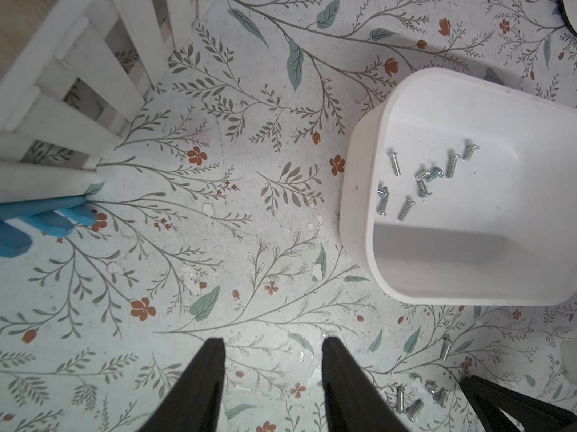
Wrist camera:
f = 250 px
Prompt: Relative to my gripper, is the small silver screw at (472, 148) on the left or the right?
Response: My answer: right.

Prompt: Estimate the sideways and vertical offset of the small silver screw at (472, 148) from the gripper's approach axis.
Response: Move 20 centimeters right and 3 centimeters up.

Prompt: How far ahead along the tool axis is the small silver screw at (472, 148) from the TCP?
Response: 19 centimeters forward.

